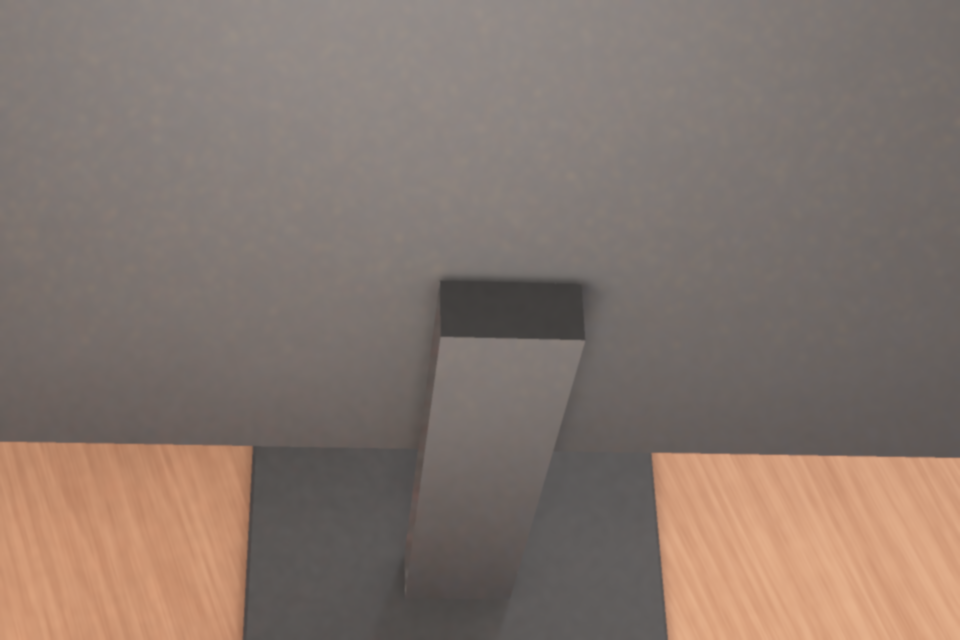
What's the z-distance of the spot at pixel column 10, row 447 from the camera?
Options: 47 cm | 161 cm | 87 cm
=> 87 cm
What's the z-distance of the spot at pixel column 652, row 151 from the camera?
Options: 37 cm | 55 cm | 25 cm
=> 55 cm
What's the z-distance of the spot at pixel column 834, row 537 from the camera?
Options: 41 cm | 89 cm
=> 89 cm
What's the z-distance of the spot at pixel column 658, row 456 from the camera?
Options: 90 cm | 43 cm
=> 90 cm
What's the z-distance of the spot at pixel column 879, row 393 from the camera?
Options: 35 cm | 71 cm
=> 71 cm
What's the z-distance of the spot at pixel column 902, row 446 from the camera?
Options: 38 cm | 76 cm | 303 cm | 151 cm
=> 76 cm
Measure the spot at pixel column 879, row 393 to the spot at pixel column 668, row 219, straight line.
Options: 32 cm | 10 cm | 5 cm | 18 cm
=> 18 cm
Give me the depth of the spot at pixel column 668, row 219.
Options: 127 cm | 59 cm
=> 59 cm
